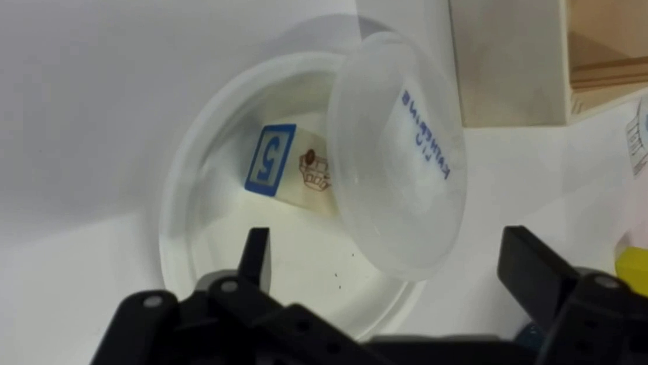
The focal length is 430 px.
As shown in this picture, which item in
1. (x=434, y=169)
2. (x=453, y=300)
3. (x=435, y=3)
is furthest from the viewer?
(x=453, y=300)

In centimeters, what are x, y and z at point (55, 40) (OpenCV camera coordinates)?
(-9.1, -4.8, 14.2)

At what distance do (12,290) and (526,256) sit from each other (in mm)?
172

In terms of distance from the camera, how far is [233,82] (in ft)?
0.584

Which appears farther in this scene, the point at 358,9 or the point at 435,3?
the point at 435,3

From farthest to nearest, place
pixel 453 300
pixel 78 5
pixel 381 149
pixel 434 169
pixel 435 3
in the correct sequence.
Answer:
pixel 453 300, pixel 435 3, pixel 434 169, pixel 381 149, pixel 78 5

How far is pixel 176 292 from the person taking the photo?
0.159 m

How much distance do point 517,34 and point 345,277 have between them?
150 mm

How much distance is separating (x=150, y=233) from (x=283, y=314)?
90mm

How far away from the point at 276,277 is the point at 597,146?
0.311m

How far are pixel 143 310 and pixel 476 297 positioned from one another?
0.234 m

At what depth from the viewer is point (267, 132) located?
0.181m

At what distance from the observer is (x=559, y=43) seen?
0.206m

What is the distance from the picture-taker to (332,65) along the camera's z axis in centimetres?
19.7

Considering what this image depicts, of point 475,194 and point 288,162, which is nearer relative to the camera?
point 288,162

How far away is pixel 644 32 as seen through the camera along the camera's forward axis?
286 millimetres

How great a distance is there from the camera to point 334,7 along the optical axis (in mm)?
203

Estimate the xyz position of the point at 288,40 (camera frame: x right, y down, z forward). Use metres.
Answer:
(-0.016, -0.063, 0.191)

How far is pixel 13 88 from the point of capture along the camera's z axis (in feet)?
0.449

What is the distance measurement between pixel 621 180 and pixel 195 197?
38.9cm

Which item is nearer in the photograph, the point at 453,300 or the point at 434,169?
the point at 434,169

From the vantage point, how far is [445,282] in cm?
26.4

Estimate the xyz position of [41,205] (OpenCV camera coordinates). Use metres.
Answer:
(-0.097, 0.008, 0.144)
